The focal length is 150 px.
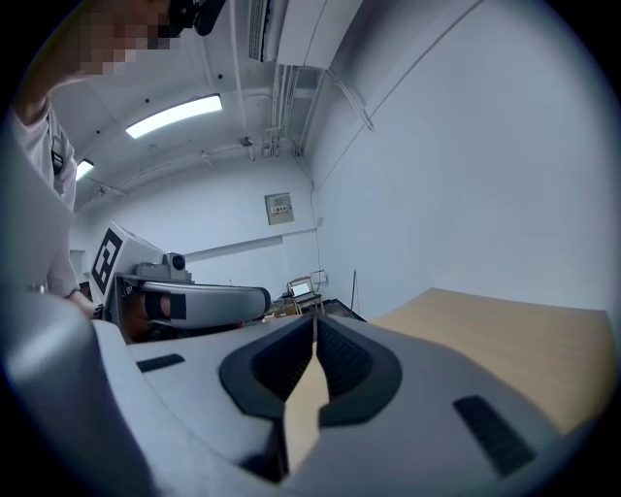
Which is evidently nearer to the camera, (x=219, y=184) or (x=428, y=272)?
(x=428, y=272)

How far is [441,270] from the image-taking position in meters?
0.716

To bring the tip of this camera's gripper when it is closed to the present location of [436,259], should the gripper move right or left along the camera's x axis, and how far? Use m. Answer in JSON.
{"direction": "right", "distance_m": 0.758}

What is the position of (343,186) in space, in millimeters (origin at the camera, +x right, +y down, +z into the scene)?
(348, -681, 1628)

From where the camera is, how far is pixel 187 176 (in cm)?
215.7

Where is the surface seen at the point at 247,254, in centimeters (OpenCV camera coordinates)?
(-115.8, 17.2, 247.2)

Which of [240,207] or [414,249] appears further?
[240,207]

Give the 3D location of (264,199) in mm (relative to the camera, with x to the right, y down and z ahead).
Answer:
(-867, -813, 2476)

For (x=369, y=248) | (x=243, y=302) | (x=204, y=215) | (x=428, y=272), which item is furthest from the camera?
(x=204, y=215)

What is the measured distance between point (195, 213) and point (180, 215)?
0.325 m

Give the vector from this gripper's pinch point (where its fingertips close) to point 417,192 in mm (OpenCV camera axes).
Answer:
(661, -381, 670)

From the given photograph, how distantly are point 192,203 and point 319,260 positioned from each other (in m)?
2.610

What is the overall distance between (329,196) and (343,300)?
165.3cm

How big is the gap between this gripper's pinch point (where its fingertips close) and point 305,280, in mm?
2324

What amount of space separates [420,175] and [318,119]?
1784 mm

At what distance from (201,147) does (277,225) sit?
1.940m

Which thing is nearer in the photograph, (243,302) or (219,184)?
(243,302)

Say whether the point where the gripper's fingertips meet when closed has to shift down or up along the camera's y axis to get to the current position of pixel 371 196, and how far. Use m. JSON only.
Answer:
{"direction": "up", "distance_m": 0.485}

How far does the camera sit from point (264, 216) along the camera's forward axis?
8.111ft

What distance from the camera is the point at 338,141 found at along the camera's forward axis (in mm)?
1461

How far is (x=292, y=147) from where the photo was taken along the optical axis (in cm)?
244.2

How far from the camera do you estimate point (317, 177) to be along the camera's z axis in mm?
2287

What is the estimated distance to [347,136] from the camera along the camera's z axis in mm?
1271

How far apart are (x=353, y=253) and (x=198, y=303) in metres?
1.739

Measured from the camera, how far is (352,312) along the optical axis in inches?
79.97

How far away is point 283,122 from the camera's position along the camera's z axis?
5.917 feet

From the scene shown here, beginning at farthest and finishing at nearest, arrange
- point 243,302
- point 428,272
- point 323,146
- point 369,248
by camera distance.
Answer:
point 323,146, point 369,248, point 428,272, point 243,302
